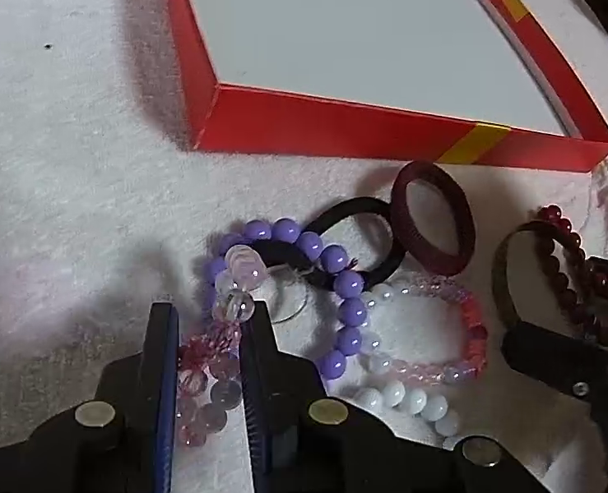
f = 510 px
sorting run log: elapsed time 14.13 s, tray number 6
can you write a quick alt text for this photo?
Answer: a black gripper holds a beaded bracelet over a white cloth scattered with other bracelets and bands, near a red-sided box.
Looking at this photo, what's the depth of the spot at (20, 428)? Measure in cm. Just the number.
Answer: 11.0
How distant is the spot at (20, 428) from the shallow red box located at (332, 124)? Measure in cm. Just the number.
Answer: 14.2
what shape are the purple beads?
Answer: they're round, like little balls.
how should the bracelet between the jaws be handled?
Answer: grip it gently and lift it slowly so the beads don't slip out or the string doesn't snap.
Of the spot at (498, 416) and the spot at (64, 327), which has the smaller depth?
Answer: spot at (64, 327)
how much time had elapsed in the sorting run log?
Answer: the elapsed time was 14.13 s.
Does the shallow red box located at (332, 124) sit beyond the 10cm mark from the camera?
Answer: Yes
